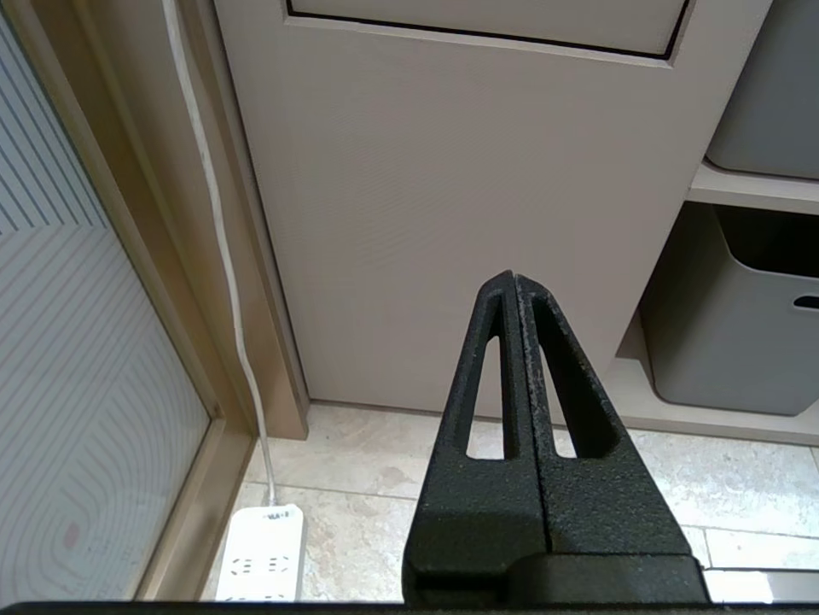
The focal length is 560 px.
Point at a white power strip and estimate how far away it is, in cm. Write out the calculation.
Position in the image: (263, 552)
Edge pixels: (224, 551), (302, 554)
Apparent span = √((302 - 224)² + (554 - 551)²) = 78 px
Physical span ≈ 9.7 cm
Distance = focal length · physical span / apparent span = 560 · 9.7 / 78 = 69.6 cm
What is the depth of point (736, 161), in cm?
53.2
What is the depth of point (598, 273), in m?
0.609
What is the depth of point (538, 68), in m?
0.443
